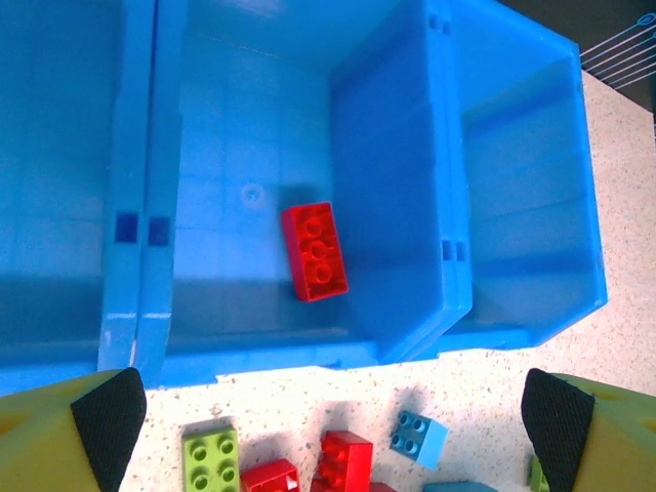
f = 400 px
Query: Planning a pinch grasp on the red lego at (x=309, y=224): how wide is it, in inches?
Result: Maybe 1.4 inches.
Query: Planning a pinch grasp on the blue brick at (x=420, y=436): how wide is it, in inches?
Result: Maybe 1.4 inches.
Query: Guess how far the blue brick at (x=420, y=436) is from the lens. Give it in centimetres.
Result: I'd say 29.3 centimetres.
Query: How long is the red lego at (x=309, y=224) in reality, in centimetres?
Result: I'd say 6.5 centimetres.
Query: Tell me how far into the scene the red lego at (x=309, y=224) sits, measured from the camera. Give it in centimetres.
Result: It's roughly 27.7 centimetres from the lens.
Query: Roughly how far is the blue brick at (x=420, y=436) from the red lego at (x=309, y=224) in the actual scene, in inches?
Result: Around 6.9 inches, point to point.
